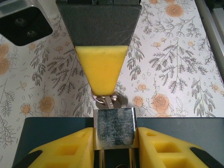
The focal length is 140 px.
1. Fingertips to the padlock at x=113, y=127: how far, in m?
Looks like 0.008 m.
